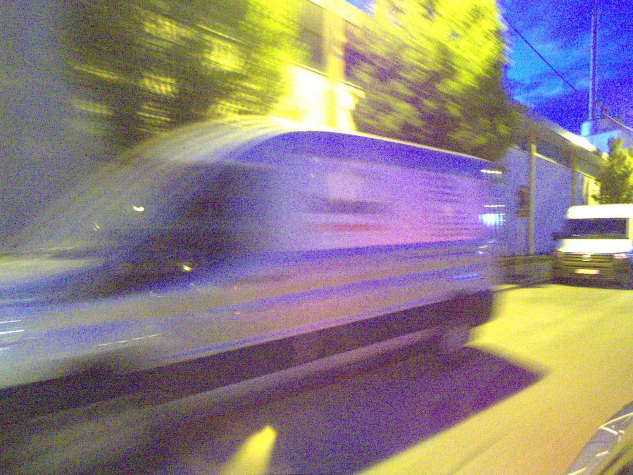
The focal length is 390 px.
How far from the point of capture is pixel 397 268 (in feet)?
12.3

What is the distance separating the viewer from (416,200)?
4.03m

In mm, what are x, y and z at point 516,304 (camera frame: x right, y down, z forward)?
(4271, 1383, 8633)

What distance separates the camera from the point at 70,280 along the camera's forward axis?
2.09m

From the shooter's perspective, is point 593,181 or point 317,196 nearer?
point 317,196

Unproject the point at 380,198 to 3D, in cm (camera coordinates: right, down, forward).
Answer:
(59, -34, 368)

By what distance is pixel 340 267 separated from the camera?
3.32m

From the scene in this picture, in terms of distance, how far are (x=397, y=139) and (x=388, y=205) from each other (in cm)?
67

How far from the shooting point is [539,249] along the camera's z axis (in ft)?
81.2

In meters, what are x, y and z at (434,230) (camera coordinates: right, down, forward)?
(1.23, -0.07, 4.19)

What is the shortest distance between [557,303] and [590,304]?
1.95 feet

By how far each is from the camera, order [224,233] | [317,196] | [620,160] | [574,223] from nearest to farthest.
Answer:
[224,233]
[317,196]
[574,223]
[620,160]

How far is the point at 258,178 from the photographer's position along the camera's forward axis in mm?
2895

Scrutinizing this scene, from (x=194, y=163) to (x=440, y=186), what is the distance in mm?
2772

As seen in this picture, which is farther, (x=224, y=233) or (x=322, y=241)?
(x=322, y=241)

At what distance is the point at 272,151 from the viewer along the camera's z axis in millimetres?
2972

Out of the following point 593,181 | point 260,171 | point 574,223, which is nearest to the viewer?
point 260,171

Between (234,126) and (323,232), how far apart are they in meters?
1.09

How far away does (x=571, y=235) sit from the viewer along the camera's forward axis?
42.6 ft

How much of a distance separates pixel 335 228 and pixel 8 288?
7.41ft

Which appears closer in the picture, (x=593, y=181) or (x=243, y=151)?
(x=243, y=151)

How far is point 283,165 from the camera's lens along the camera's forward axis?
9.92ft

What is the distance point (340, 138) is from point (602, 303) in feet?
28.3
